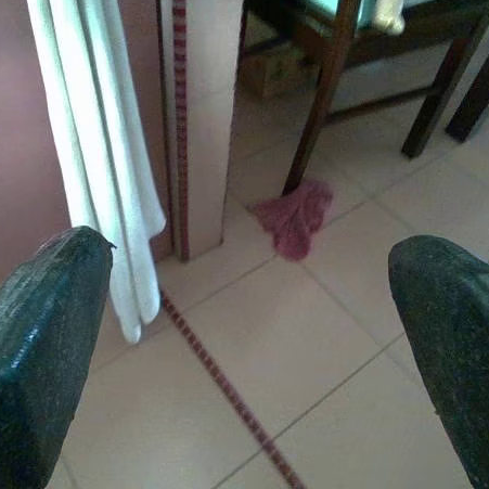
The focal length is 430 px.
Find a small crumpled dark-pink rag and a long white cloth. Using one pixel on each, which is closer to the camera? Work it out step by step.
Small crumpled dark-pink rag: pixel (295, 215), depth ~ 110.4 cm
Long white cloth: pixel (95, 152), depth ~ 48.8 cm
Comparison: 48.8 < 110.4
Closer to the camera: long white cloth
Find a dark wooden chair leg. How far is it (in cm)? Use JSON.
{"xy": [324, 88], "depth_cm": 84.5}
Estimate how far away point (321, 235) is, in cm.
107.6
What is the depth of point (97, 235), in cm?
9.4
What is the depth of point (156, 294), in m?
0.802
